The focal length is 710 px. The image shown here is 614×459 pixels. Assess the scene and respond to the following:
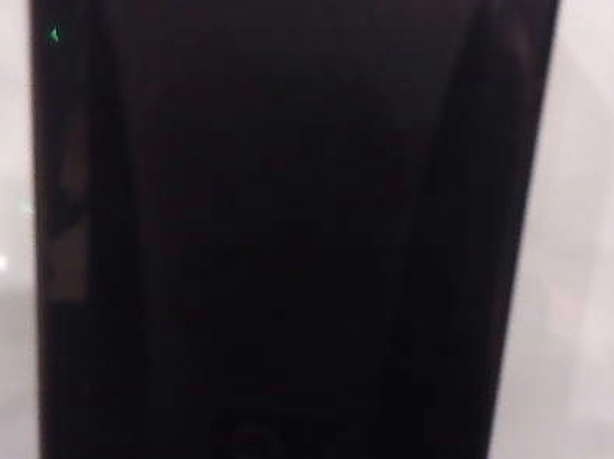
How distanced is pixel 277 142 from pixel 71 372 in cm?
3.5

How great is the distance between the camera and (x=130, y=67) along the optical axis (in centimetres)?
7.4

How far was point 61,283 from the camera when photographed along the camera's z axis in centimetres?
7.8

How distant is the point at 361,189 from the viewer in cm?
7.5

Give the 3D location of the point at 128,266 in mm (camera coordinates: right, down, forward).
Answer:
(-19, 4, 77)

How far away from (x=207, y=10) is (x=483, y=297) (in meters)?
0.04

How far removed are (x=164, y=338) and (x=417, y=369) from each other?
2.8cm

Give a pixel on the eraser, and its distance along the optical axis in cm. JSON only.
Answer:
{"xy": [297, 275], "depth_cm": 7.7}

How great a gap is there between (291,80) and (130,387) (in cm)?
3.8

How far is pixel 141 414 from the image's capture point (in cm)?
8.1

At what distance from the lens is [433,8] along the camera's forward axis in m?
0.07

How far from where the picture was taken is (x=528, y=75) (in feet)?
0.24

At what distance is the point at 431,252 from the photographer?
0.248 ft

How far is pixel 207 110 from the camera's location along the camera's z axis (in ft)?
0.24

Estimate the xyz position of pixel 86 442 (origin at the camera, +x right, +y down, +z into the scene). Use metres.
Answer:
(-0.025, 0.025, 0.082)
